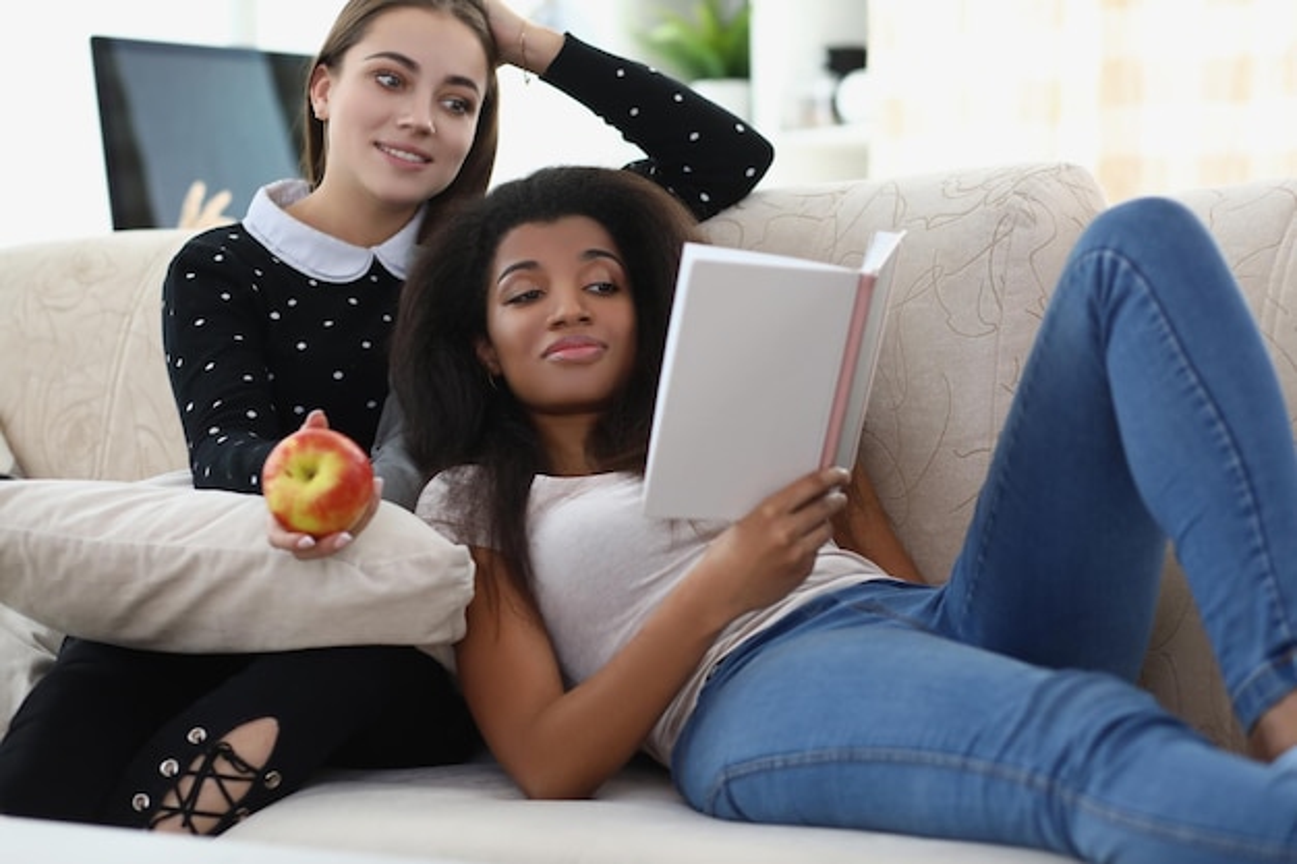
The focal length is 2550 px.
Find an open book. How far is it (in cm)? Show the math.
Position in the image: (761, 376)
Opposite edges: (670, 516), (879, 233)
Span in pixels = √((879 - 670)² + (516 - 233)²) = 352 px
True span ≈ 29.4 cm
Depth = focal length · true span / span in pixels = 2550 · 29.4 / 352 = 213.0 cm
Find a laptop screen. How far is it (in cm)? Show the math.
Position in the image: (193, 123)
Opposite edges: (104, 137), (301, 106)
Span in pixels = √((301 - 104)² + (137 - 106)²) = 199 px
True span ≈ 30.2 cm
Depth = focal length · true span / span in pixels = 2550 · 30.2 / 199 = 387.0 cm
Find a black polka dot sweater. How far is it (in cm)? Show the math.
Position in the image: (344, 297)
Opposite edges: (175, 392), (713, 106)
Span in pixels = √((713 - 175)² + (392 - 106)²) = 609 px
True span ≈ 65.3 cm
Depth = focal length · true span / span in pixels = 2550 · 65.3 / 609 = 273.4 cm
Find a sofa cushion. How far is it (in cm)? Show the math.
Position in the image: (937, 318)
Opposite edges: (933, 177), (941, 579)
Span in pixels = √((941 - 933)² + (579 - 177)²) = 402 px
True span ≈ 41.3 cm
Depth = focal length · true span / span in pixels = 2550 · 41.3 / 402 = 262.0 cm
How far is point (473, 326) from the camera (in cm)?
261.6
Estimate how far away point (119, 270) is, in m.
3.081
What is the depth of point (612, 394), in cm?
253.2
